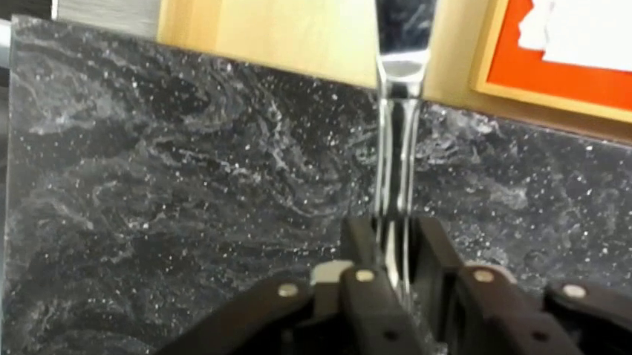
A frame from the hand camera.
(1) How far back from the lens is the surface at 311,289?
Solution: That's 0.120 metres.
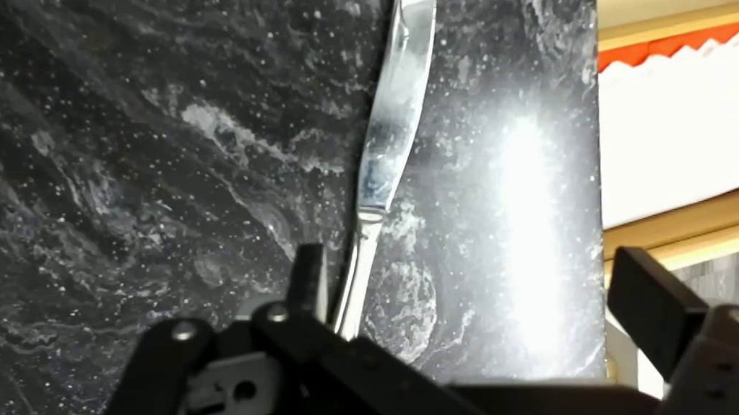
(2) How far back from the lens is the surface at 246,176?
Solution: That's 0.221 metres.
